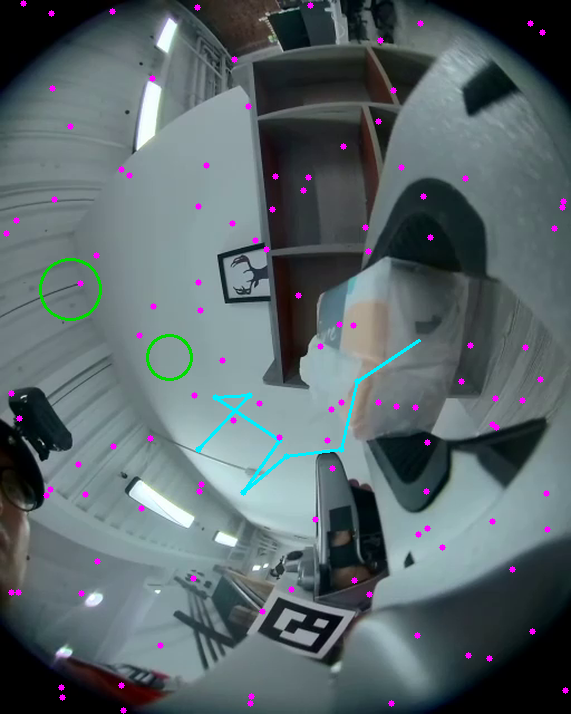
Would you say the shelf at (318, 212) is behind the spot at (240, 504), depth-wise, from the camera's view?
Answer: nope
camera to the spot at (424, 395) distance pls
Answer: Depth: 65 millimeters.
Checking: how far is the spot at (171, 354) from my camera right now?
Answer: Estimated at 735 millimeters.
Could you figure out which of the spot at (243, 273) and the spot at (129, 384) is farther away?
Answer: The spot at (129, 384) is further.
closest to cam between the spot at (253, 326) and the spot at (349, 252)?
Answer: That's the spot at (349, 252).
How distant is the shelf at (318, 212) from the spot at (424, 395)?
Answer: About 452 millimeters apart.
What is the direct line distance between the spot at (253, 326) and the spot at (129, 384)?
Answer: It's about 1355 millimeters.
